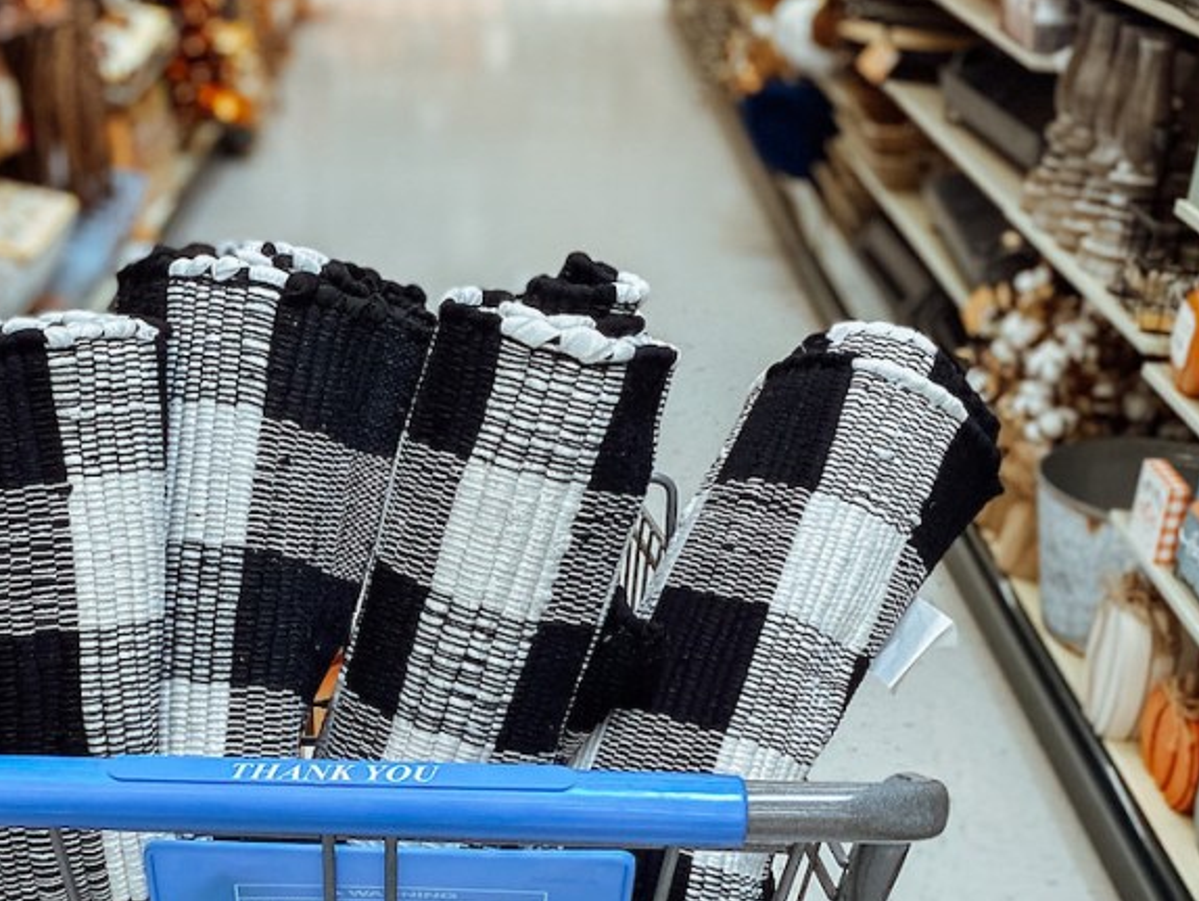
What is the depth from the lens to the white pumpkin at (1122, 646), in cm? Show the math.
Edges: (1150, 582), (1096, 733)
Real size across the view ≈ 24.7 cm
Apparent size = sqrt((1150 - 1096)^2 + (733 - 582)^2) = 160 px
Focal length ≈ 1670 px
Distance from the camera = focal length * real size / apparent size = 1670 * 24.7 / 160 = 257.8 cm
